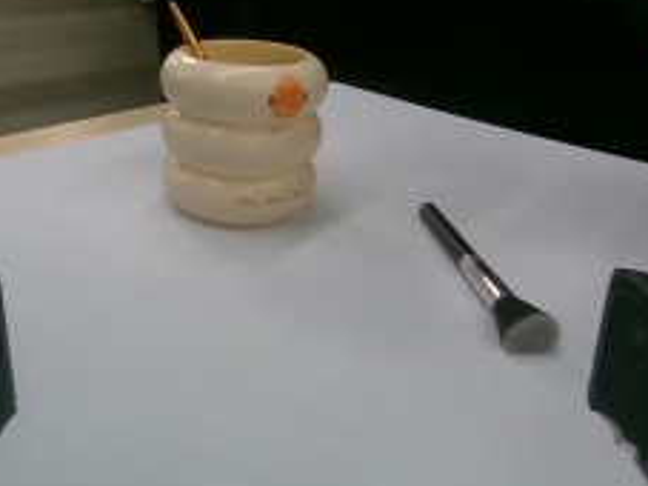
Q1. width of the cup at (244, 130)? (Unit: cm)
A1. 9.8 cm

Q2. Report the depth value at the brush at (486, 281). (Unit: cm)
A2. 32.5 cm

